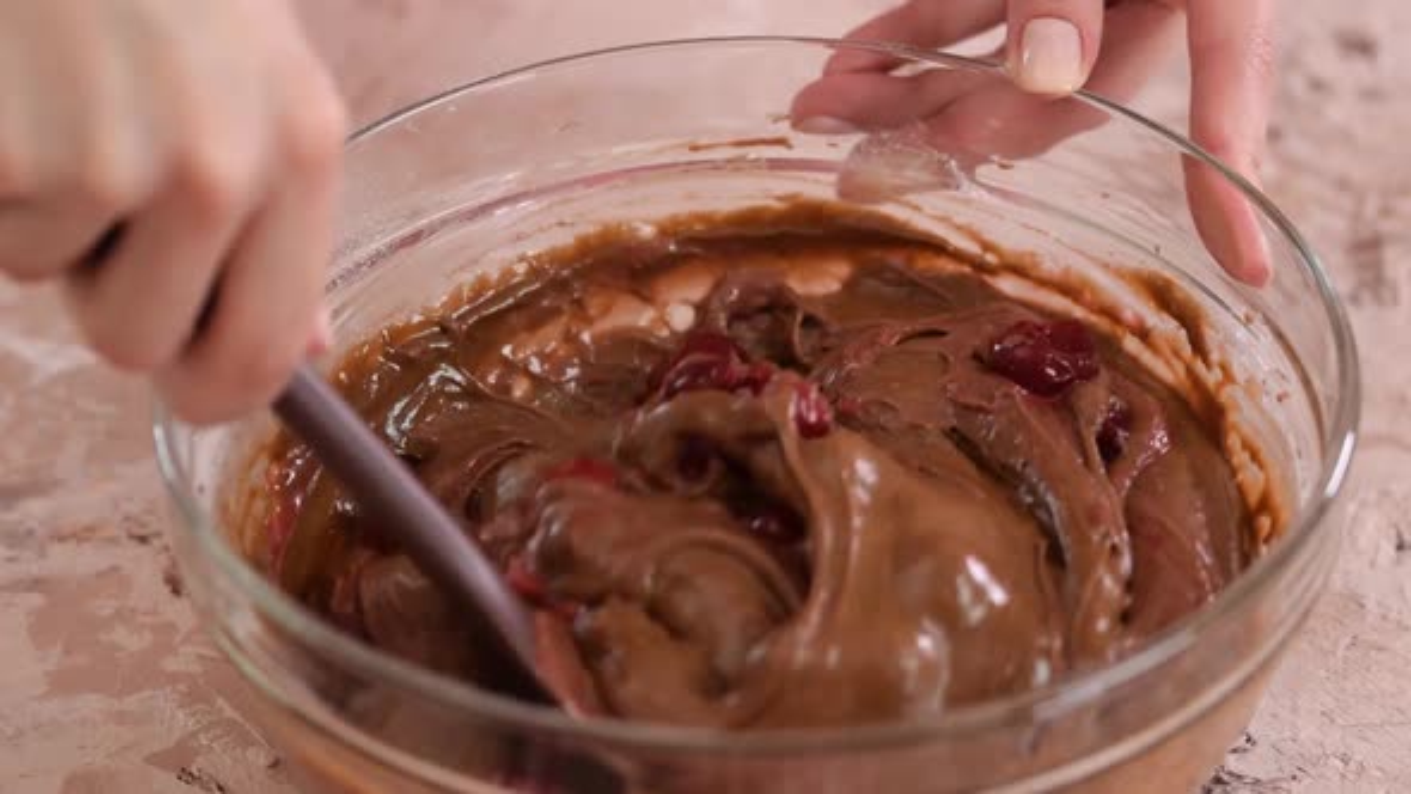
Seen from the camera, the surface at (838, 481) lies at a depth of 45.9 cm.
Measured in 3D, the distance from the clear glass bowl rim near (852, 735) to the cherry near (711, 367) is 14.0 cm.
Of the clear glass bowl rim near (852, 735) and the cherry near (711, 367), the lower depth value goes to the clear glass bowl rim.
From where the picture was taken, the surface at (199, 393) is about 40.0 cm away.
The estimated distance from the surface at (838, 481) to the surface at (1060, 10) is 14.2 cm.
